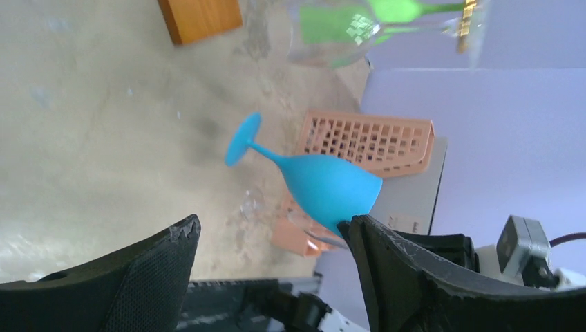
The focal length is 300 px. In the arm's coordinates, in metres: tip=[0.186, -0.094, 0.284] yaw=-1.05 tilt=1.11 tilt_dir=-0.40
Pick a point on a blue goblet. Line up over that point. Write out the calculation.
Blue goblet: at (334, 189)
Going straight down, the gripper lands at: (48, 156)
Offset right in the image ~ 0.156 m
Offset up in the image ~ -0.036 m
Image right, in the arm's axes = (cos(yaw), sin(yaw)) = (cos(-1.05), sin(-1.05)) = (0.498, -0.867)
Image up, in the arm's axes = (-sin(yaw), cos(yaw)) = (0.867, 0.498)
Move = offset right * image right + offset up * image up = 0.156 * (0.498, -0.867) + (-0.036) * (0.867, 0.498) = (0.046, -0.153) m
Target = tip + move = (0.186, -0.094) + (0.046, -0.153) = (0.232, -0.247) m
Distance to move = sqrt(0.046**2 + (-0.153)**2) = 0.160 m
Lined up before moving (within 0.02 m)? 0.160 >= 0.02, so no
